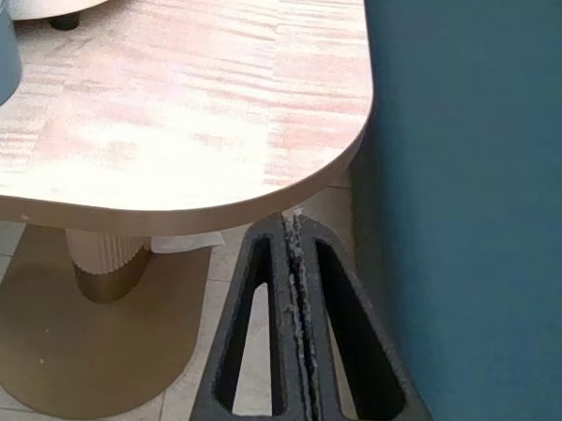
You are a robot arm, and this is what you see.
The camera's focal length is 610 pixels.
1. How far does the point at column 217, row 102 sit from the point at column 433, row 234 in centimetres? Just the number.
44.8
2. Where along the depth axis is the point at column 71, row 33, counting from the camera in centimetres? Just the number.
43.0
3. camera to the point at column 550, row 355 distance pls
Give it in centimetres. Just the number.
65.8
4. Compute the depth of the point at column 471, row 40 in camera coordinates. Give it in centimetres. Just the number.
111.7
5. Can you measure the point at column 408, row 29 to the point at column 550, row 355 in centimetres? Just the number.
66.7
